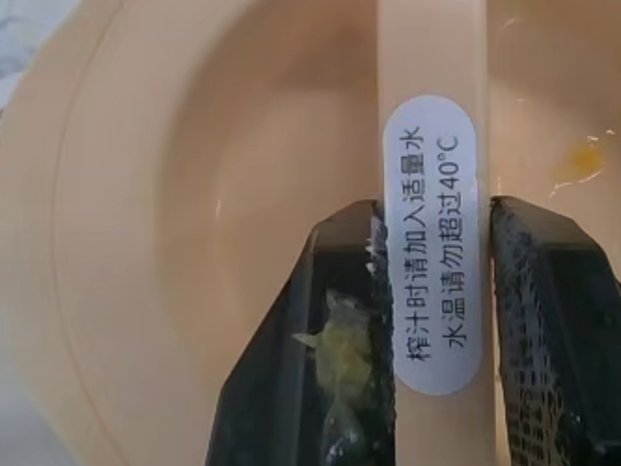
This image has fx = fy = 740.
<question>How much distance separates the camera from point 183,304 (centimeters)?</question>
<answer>~11.7 cm</answer>
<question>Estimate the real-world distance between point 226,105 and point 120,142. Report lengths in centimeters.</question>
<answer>~1.8 cm</answer>
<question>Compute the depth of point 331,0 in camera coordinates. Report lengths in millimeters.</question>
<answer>~117 mm</answer>
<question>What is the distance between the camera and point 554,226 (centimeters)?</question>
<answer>~8.6 cm</answer>
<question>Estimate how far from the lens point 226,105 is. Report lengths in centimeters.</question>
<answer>~12.2 cm</answer>
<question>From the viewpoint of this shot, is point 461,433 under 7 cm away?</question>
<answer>no</answer>
